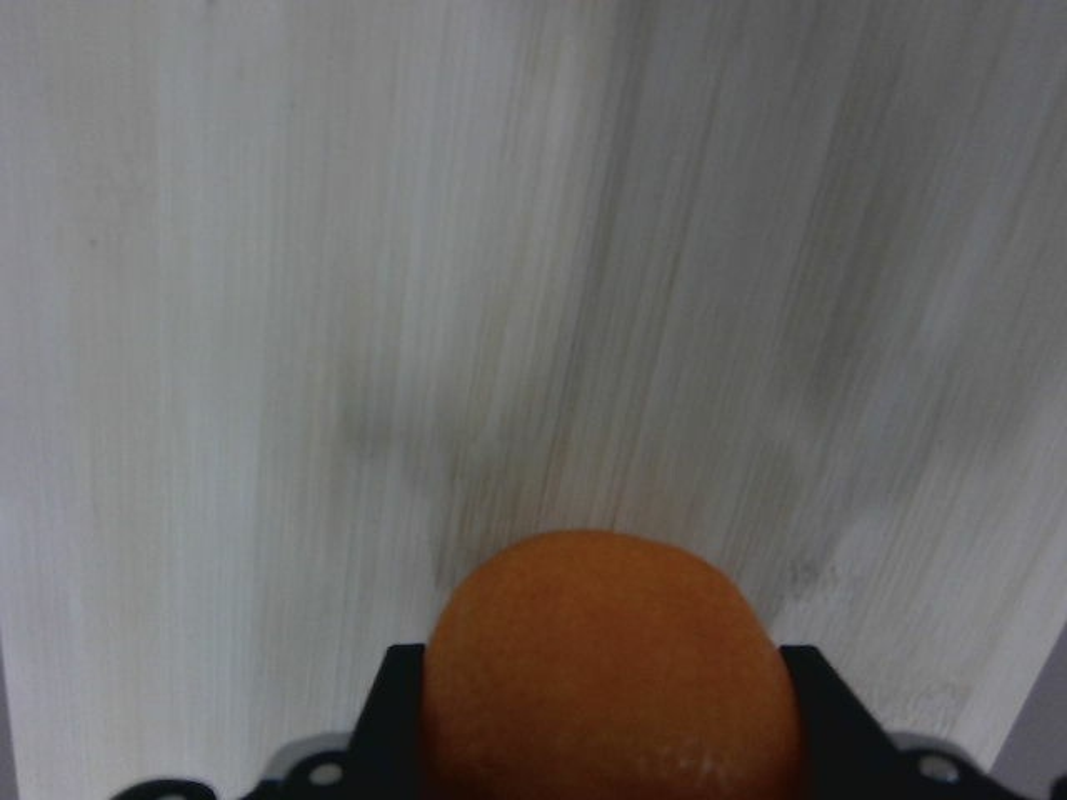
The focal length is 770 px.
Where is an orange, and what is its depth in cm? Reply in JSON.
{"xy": [602, 665], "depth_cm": 12.5}
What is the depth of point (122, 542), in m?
0.161
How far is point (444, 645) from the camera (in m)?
0.139
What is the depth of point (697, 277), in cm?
14.6
